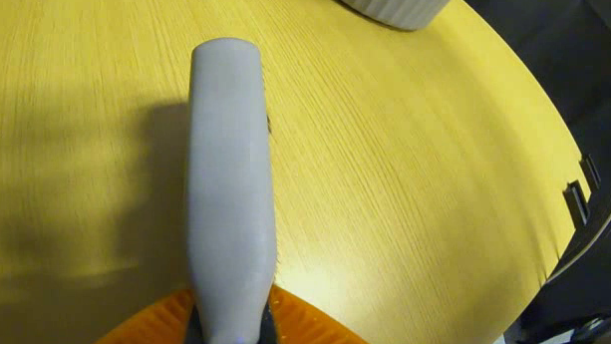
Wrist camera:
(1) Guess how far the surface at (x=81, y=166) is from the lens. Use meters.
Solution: 0.152
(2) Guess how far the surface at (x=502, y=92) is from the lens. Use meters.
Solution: 0.375
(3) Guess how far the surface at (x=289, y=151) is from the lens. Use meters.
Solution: 0.209
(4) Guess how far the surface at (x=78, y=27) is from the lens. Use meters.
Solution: 0.175
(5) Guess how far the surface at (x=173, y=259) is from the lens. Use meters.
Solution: 0.157
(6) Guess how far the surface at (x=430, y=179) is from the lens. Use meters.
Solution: 0.248
